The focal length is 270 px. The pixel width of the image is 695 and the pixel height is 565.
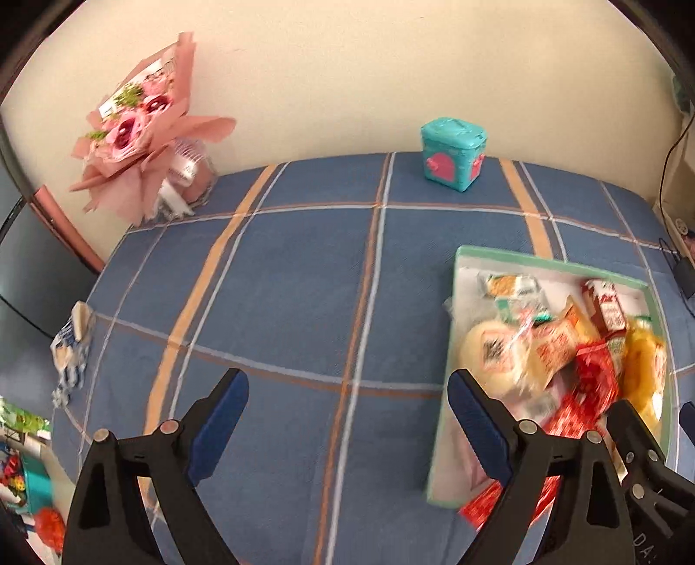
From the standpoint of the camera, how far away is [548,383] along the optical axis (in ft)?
0.52

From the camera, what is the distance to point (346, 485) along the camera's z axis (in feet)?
0.58

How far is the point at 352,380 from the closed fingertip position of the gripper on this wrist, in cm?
10.3

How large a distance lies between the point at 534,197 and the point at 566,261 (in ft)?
0.39

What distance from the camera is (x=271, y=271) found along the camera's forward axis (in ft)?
1.01

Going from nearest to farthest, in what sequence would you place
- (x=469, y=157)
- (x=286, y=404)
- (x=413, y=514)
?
(x=413, y=514)
(x=286, y=404)
(x=469, y=157)

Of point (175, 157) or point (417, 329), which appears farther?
point (175, 157)

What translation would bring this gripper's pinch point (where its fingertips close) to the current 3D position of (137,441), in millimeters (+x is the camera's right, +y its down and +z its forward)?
(-63, 9, -77)

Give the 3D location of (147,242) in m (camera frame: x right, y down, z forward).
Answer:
(-0.409, -0.115, 0.427)

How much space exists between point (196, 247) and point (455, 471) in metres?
0.44

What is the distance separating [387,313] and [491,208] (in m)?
0.20

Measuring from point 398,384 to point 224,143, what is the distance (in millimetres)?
561

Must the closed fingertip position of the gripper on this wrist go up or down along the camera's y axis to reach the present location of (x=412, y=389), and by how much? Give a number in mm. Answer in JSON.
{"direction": "down", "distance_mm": 42}

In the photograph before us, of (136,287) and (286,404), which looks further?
(136,287)

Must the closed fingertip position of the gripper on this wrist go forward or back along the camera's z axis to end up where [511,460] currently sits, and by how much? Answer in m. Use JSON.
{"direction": "back", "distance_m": 0.075}

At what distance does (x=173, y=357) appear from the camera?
27.0 cm

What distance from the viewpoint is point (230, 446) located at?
208 millimetres

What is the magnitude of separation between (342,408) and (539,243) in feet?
0.94

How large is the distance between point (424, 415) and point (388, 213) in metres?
0.24

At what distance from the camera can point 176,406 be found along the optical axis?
23.6cm

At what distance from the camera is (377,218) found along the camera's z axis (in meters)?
0.32

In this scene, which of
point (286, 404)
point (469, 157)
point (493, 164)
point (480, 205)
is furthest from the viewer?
point (493, 164)

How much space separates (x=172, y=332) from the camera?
0.29 meters

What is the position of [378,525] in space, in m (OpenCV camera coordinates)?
(0.025, 0.180, 0.154)

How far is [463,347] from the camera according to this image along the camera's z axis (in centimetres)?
17.8

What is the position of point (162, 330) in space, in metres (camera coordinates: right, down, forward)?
(-0.247, 0.043, 0.295)

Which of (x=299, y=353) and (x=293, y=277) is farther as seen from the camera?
(x=293, y=277)
